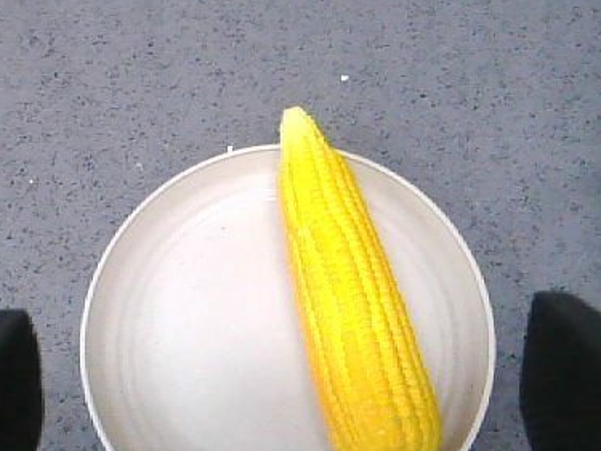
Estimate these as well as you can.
in-plane offset from the tool axis to the white plate near (x=172, y=365): 1.9 inches left and 6.6 inches down
forward distance from fingertips along the tool axis to the white plate near (x=172, y=365): 8.8 inches
